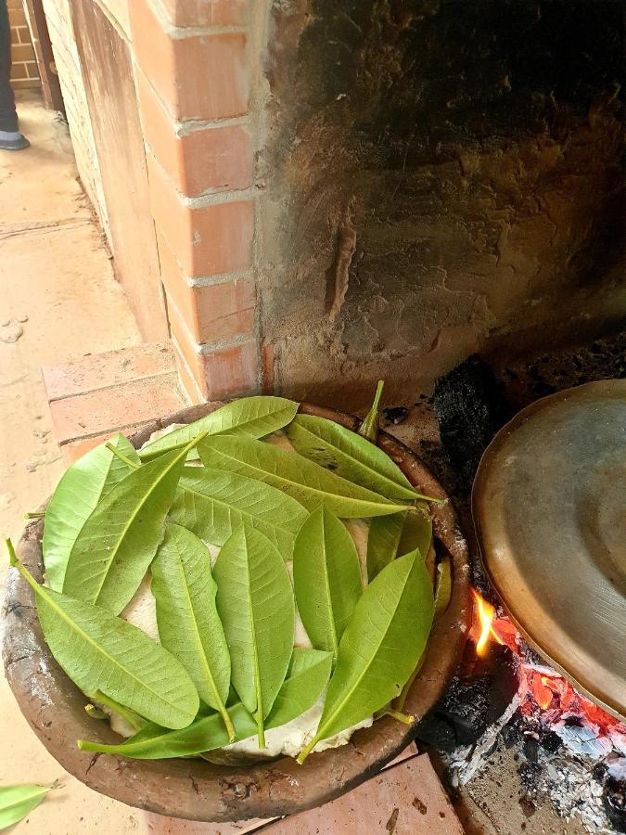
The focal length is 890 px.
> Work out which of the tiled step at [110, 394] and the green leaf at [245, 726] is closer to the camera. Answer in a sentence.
Between the tiled step at [110, 394] and the green leaf at [245, 726], the one more in the foreground is the green leaf.
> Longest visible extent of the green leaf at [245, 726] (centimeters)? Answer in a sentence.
The actual length of the green leaf at [245, 726] is close to 18.5 centimeters.
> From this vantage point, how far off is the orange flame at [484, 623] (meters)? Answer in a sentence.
The estimated depth of the orange flame at [484, 623] from the camera is 0.855 meters.
